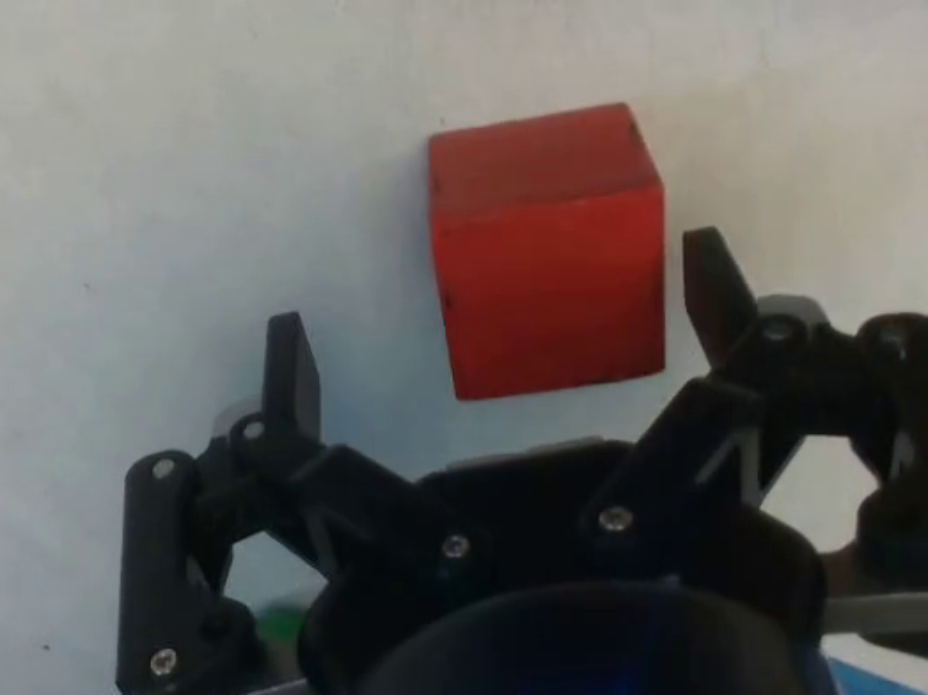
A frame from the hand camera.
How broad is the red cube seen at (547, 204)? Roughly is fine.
The width across the red cube seen at (547, 204) works out to 5 cm.
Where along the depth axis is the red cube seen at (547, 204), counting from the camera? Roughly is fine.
The estimated depth of the red cube seen at (547, 204) from the camera is 23 cm.
